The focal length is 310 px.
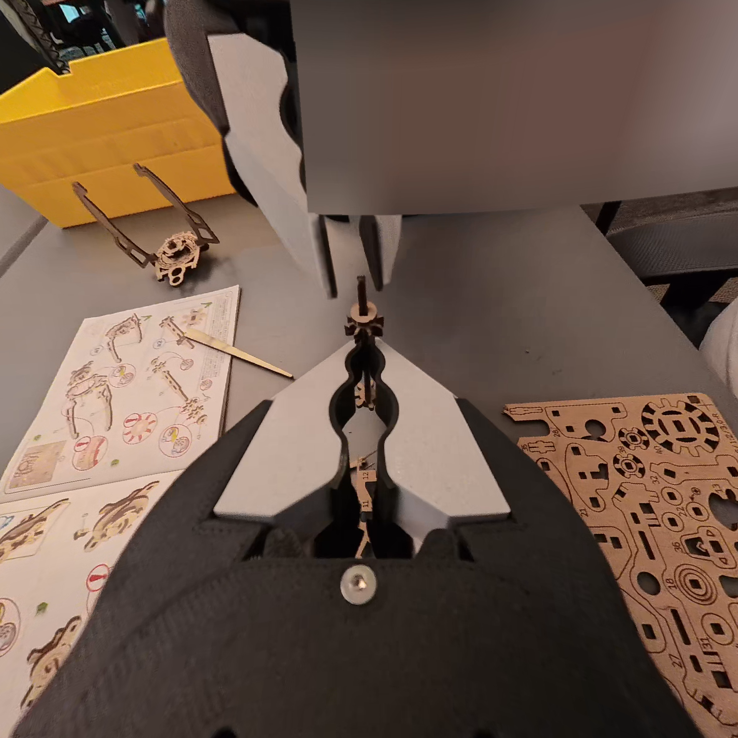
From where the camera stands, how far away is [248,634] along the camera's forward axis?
45mm

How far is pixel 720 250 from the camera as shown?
0.345m

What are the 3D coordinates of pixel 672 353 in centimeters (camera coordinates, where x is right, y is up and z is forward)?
(17.4, 0.9, 17.8)

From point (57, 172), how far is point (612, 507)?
0.535 meters

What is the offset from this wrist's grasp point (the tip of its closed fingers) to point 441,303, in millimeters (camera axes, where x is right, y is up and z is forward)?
(53, 33, 72)

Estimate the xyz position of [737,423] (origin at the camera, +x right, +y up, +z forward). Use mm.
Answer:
(182, -27, 153)

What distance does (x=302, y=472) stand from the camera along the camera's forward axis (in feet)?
0.240

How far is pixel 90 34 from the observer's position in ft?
10.156

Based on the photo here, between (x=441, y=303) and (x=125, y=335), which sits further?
(x=125, y=335)

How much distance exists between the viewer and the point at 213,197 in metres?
0.361

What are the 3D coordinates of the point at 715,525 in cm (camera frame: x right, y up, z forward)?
(14.7, -6.6, 13.1)

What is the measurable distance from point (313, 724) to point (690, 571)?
166 mm

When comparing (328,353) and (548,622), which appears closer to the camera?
(548,622)

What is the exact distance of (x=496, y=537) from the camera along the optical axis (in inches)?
2.37

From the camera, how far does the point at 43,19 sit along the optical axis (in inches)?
111.26

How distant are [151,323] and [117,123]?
199 mm

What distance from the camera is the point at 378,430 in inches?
7.06

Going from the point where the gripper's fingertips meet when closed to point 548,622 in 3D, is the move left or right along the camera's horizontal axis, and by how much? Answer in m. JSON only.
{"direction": "right", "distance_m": 0.027}

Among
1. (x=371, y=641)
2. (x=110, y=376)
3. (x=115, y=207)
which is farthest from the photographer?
(x=115, y=207)

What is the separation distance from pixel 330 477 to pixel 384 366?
5.2 cm

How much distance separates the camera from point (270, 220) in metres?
0.113

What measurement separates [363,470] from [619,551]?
117mm

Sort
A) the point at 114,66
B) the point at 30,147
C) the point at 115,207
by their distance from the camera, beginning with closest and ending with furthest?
the point at 30,147
the point at 115,207
the point at 114,66

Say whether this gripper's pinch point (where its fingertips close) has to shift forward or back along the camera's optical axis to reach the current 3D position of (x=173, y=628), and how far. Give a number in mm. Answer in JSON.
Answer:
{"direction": "back", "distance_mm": 107}

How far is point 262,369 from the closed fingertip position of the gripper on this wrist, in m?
0.098

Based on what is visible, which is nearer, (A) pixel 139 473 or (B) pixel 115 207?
(A) pixel 139 473

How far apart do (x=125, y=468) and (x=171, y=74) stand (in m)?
0.511
